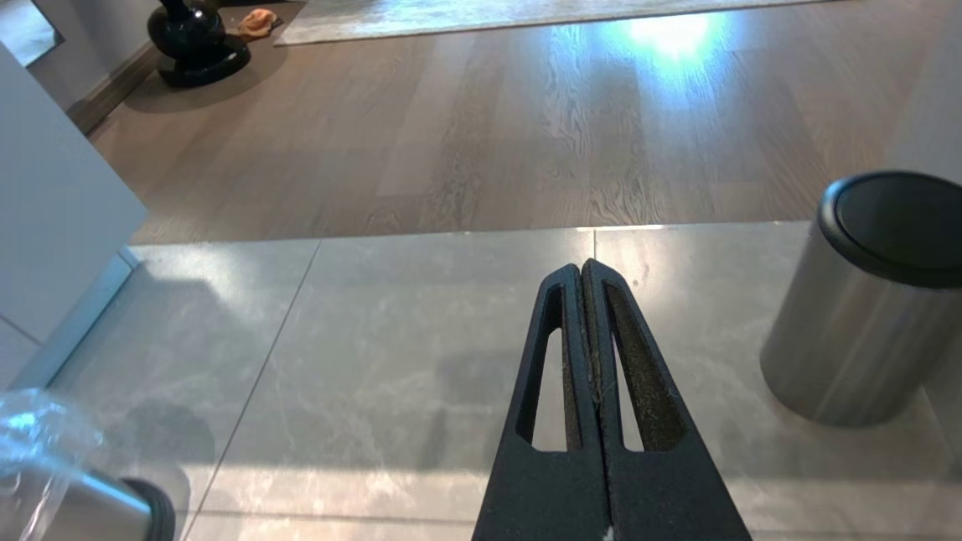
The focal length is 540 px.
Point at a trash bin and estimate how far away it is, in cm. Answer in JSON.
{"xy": [910, 238], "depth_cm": 57.8}
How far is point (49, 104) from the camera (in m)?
0.862
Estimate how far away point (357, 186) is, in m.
1.194
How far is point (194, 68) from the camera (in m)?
1.577
